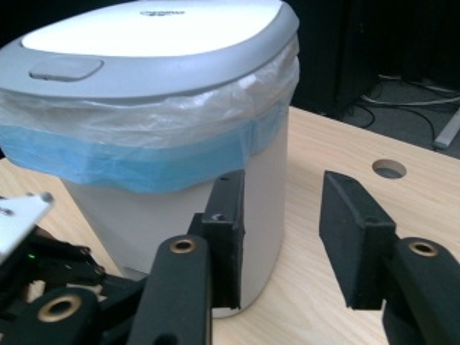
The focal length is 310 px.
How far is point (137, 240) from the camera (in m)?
0.23
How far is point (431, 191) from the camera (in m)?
0.42
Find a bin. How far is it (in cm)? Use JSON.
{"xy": [132, 98], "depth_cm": 14.5}
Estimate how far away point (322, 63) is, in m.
1.54
